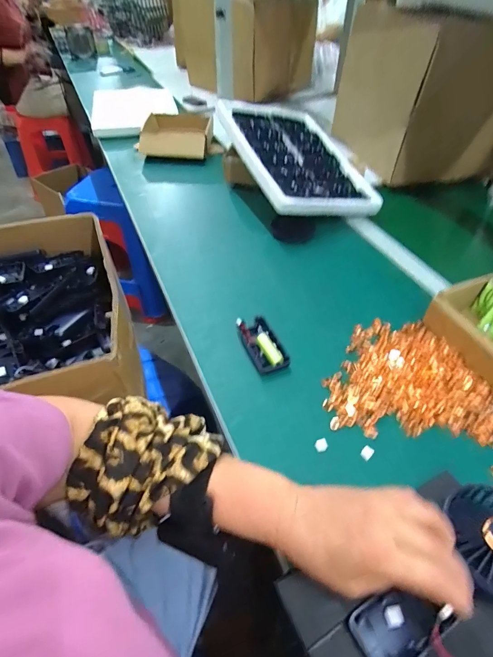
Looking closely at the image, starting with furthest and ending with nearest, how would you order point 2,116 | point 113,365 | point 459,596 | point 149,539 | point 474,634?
point 2,116, point 149,539, point 113,365, point 474,634, point 459,596

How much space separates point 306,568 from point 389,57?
891 millimetres

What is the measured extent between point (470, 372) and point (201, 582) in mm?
453

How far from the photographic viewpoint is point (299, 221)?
68.2 cm

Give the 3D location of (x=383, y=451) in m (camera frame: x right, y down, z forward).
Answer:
(0.154, 0.138, 0.407)

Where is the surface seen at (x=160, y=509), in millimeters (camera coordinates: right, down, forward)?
(-72, 151, 304)

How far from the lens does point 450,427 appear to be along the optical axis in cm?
42.4

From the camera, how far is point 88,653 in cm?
19.5

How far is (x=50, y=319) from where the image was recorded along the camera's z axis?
1.894 feet

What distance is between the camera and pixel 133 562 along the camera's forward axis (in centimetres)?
45.1

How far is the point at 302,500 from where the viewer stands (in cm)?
29.3

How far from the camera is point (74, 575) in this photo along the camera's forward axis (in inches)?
8.37

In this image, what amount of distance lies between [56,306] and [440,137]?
0.803 m

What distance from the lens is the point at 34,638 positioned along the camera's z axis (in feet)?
0.578

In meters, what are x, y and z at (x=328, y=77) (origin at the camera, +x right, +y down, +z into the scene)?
(0.296, -0.909, 1.317)

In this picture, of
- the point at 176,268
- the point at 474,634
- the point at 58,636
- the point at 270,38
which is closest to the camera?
the point at 58,636

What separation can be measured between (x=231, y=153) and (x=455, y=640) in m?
0.811

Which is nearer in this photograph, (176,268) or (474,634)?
(474,634)

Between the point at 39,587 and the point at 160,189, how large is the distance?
0.741 meters

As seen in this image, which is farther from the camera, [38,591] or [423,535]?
[423,535]

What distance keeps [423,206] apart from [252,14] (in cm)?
74.5

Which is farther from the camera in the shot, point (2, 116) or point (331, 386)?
point (2, 116)

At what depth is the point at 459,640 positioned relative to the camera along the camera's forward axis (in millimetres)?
270
